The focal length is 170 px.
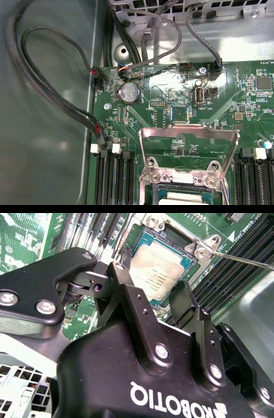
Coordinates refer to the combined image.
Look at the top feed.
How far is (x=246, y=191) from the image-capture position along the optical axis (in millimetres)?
131

